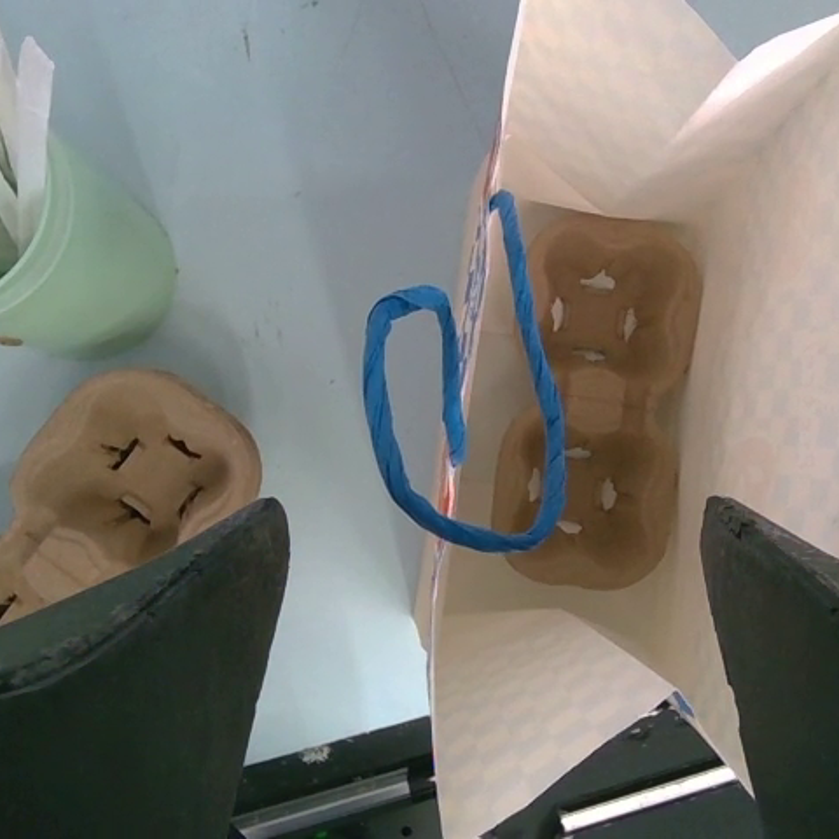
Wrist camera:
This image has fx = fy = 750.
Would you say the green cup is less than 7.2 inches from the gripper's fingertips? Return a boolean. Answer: False
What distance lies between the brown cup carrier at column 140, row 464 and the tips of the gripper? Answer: Roughly 13.3 inches
